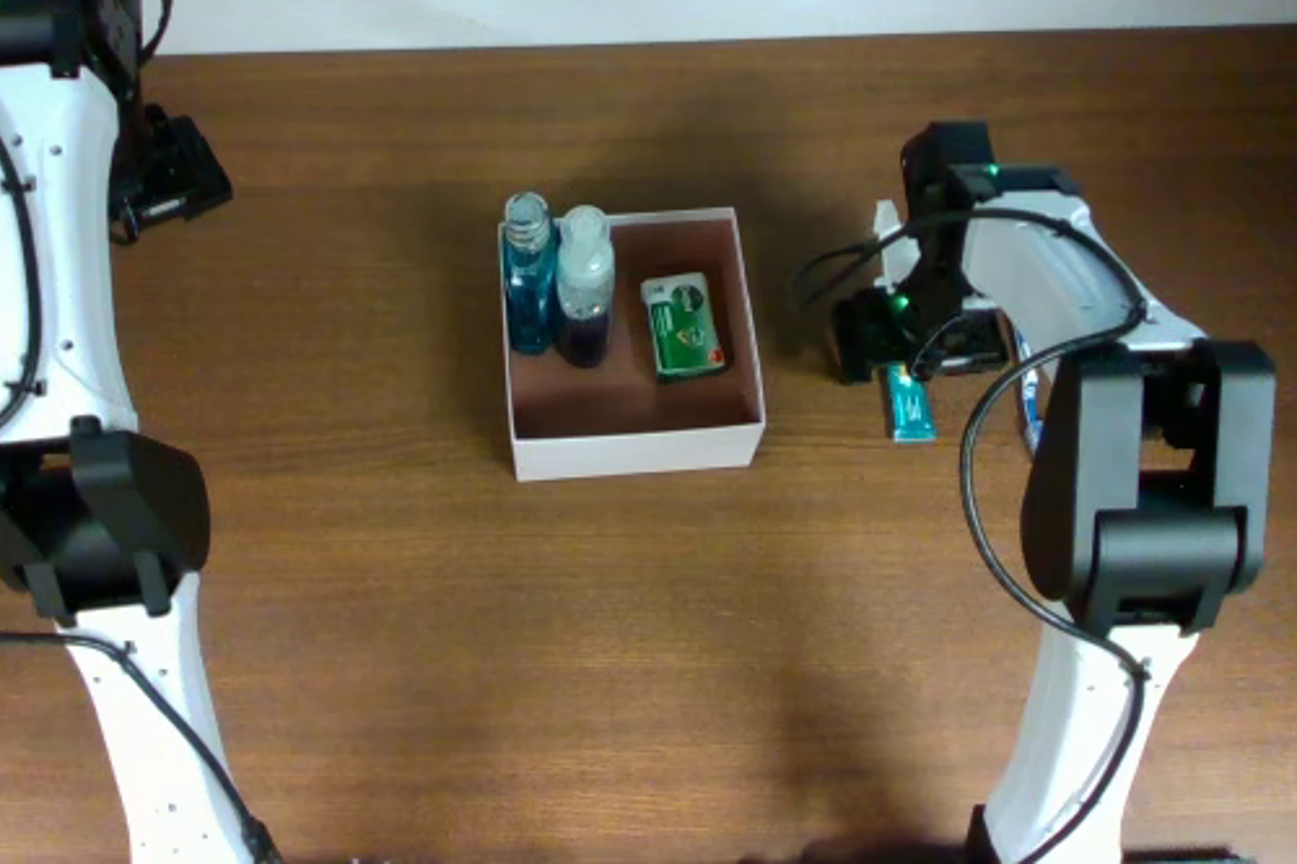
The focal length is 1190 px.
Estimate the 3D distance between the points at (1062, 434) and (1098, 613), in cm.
8.7
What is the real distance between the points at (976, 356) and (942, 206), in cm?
18.7
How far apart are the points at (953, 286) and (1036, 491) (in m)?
0.234
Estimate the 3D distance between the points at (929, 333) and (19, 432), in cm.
60.1
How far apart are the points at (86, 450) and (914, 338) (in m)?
0.582
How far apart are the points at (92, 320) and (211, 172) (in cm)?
24.7
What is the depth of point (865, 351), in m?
0.886
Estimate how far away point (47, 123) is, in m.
0.551
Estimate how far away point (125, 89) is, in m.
0.642
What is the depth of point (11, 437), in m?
0.527
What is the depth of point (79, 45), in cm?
55.7
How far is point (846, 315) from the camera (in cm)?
91.6
